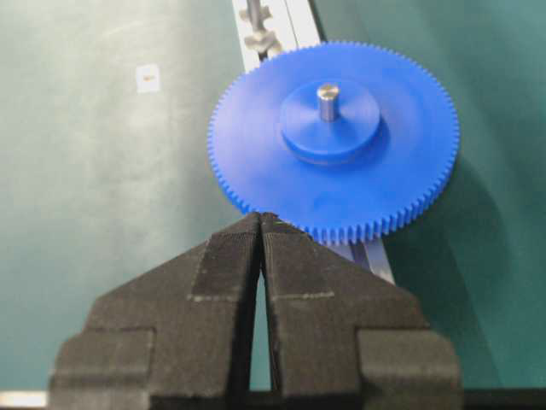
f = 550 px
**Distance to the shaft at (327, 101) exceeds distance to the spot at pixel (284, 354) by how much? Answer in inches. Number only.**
8.8

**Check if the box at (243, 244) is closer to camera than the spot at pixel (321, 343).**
not in frame

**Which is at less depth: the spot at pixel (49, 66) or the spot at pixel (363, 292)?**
spot at pixel (363, 292)

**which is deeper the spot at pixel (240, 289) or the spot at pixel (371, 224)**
spot at pixel (371, 224)

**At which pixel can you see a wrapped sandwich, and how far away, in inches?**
no wrapped sandwich visible

